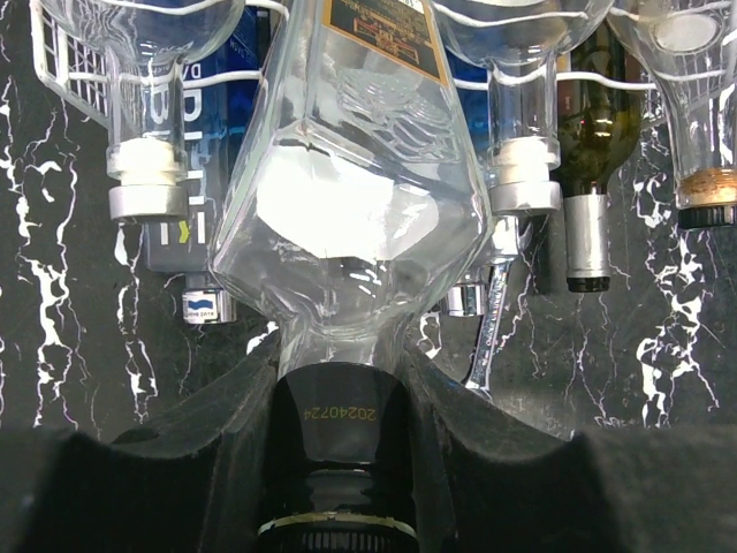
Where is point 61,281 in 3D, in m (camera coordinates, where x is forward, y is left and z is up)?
(0.353, 0.225, -0.004)

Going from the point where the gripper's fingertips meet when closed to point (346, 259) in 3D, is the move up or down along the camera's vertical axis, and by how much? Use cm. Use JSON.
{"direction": "up", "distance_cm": 2.3}

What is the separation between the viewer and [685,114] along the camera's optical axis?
0.26m

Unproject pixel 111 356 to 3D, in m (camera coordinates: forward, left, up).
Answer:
(0.359, 0.191, -0.059)

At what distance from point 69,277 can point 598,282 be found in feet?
1.25

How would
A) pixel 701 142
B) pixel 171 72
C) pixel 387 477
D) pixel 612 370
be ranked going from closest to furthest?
pixel 387 477, pixel 171 72, pixel 701 142, pixel 612 370

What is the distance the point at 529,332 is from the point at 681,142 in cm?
19.2

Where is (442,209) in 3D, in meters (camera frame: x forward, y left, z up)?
(0.124, -0.018, 0.017)

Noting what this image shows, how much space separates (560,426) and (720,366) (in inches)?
5.97

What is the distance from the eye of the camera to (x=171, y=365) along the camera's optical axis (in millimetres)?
366

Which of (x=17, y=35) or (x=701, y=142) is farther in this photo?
(x=17, y=35)

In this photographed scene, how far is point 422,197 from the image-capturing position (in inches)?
4.88

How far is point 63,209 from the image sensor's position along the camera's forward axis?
35.3 cm

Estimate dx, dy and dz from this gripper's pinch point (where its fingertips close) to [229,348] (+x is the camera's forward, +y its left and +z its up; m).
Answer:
(0.223, 0.096, -0.035)

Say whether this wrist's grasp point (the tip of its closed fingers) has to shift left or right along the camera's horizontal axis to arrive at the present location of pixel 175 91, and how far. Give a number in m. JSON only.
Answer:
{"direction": "left", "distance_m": 0.078}

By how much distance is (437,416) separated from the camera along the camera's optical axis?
0.08m

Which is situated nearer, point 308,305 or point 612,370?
point 308,305

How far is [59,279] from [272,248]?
0.31 meters

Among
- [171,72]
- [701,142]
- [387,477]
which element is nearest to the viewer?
[387,477]

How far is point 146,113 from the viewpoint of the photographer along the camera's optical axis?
209mm

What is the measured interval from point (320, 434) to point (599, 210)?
311 mm

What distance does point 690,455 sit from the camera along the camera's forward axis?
0.03 meters

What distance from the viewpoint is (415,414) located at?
0.08m

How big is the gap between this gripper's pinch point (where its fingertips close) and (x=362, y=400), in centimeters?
4.0

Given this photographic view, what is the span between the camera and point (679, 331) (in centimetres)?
42.6

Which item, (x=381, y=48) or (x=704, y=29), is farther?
(x=704, y=29)

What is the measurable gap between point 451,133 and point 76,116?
0.33 meters
